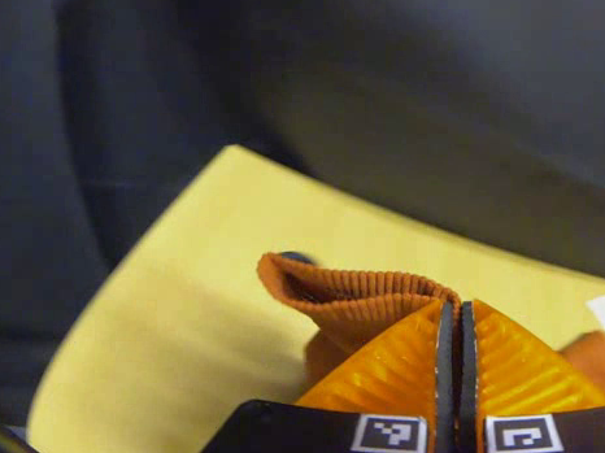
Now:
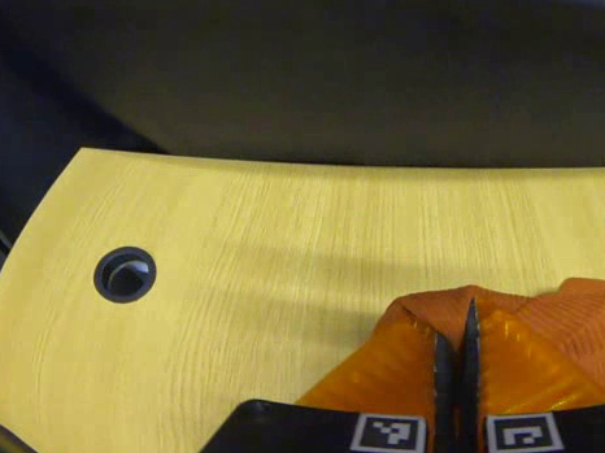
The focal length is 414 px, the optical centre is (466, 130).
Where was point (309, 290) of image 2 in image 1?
hidden
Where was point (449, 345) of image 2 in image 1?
on the gripper
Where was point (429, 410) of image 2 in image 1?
on the gripper
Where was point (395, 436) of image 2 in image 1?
on the gripper
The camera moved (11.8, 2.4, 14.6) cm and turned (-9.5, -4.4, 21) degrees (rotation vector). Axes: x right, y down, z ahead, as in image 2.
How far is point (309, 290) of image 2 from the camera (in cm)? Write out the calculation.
Same point in image 1: hidden, so can't triangulate
Estimated depth ≈ 23.1 cm
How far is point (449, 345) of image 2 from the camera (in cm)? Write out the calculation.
Same point in image 1: it moves with the camera, so can't triangulate
Estimated depth ≈ 11.1 cm
